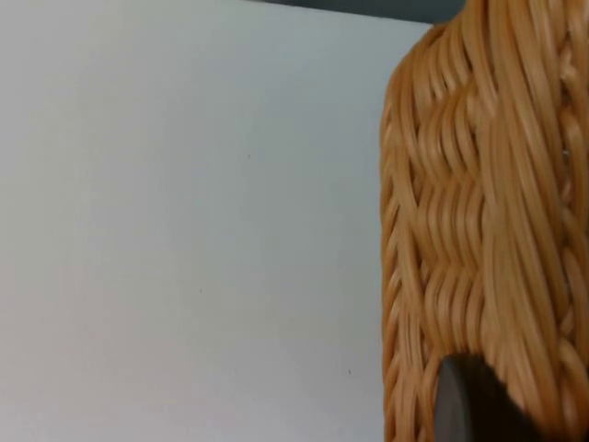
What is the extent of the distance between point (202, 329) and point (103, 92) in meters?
0.13

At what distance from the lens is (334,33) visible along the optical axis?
37.1 centimetres

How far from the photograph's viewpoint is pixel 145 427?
0.872ft

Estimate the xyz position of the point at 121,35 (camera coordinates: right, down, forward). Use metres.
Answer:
(-0.093, -0.103, 0.299)

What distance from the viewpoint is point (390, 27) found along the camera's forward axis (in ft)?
1.30

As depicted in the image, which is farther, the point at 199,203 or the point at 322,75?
the point at 322,75

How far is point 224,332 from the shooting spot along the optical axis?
29.3cm

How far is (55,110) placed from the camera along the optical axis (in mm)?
275

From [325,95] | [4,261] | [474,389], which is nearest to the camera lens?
[474,389]

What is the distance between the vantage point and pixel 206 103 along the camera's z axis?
0.32 m

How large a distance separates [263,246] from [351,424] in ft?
0.36

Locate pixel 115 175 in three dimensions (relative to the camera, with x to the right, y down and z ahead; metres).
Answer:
(-0.091, -0.028, 0.282)

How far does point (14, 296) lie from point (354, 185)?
0.649 ft

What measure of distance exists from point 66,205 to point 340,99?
0.590 feet

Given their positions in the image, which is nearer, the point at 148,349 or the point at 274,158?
the point at 148,349

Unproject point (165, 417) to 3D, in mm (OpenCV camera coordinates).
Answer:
(-63, 89, 271)

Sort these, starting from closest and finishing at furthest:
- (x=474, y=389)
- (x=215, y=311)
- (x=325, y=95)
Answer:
(x=474, y=389), (x=215, y=311), (x=325, y=95)

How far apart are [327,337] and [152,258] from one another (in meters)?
0.11

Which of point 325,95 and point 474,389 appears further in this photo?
point 325,95

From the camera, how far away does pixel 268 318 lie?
0.31 meters

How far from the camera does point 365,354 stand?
33.1 cm

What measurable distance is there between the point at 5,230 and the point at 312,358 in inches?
6.57

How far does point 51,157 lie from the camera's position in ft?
0.89
